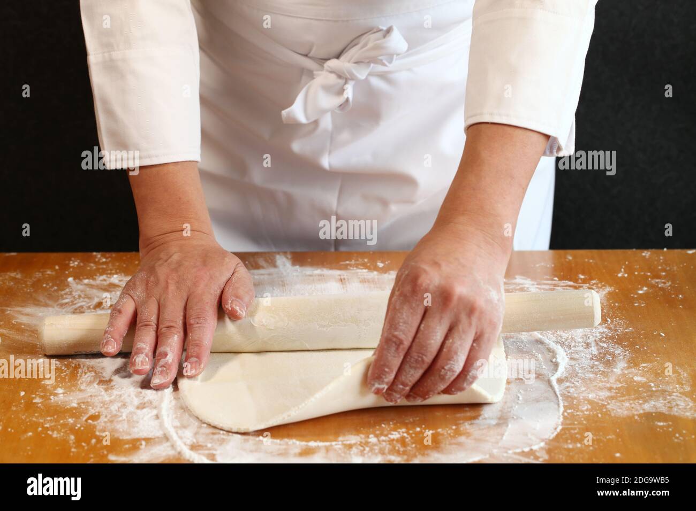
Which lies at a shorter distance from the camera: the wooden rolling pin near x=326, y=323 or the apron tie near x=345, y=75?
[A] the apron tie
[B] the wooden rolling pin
[B]
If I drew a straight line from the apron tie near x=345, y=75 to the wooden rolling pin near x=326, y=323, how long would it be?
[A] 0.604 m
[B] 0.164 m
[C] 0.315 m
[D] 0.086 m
[C]
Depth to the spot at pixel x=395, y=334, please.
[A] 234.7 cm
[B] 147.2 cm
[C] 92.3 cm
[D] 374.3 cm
[C]
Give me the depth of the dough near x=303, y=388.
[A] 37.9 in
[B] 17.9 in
[A]
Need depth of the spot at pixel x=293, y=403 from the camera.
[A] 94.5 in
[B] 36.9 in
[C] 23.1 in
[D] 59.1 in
[B]
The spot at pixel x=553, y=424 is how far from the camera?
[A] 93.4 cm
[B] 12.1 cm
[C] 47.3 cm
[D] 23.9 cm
[A]
